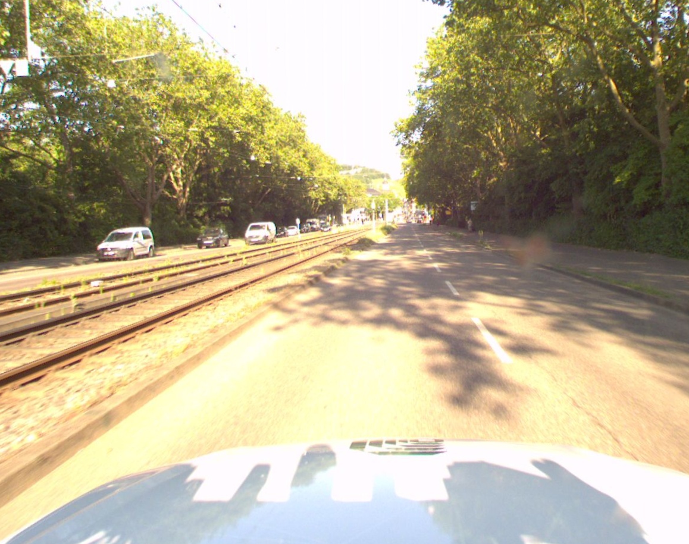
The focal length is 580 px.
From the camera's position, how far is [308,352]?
7.15m

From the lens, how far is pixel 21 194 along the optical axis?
3385cm

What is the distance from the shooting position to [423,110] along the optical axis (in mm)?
50198

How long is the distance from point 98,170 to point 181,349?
52478mm

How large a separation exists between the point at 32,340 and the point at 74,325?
1188mm

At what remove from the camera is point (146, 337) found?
816 cm

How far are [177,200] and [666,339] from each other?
59545 mm

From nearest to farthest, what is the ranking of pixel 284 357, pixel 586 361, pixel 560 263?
1. pixel 586 361
2. pixel 284 357
3. pixel 560 263

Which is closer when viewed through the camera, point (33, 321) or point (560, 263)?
point (33, 321)

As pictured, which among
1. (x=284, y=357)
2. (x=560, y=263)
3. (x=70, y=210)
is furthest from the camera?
(x=70, y=210)

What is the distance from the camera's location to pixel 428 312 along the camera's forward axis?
10.0m

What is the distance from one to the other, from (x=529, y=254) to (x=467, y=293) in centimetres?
1330

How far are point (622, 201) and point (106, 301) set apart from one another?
19181 millimetres

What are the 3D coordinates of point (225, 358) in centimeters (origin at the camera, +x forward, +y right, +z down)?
(698, -135, 97)

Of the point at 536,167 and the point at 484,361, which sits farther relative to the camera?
the point at 536,167

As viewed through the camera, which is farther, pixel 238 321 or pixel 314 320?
pixel 314 320

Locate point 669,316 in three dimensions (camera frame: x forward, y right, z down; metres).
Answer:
(9.11, 5.32, 0.71)

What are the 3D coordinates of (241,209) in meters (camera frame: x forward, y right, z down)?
(72.24, -12.42, -7.78)

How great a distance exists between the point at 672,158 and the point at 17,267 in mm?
28154

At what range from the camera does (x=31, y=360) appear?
703 centimetres

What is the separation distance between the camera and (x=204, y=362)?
264 inches

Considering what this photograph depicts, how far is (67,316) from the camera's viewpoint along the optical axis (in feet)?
30.5

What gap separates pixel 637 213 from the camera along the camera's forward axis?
24329 millimetres
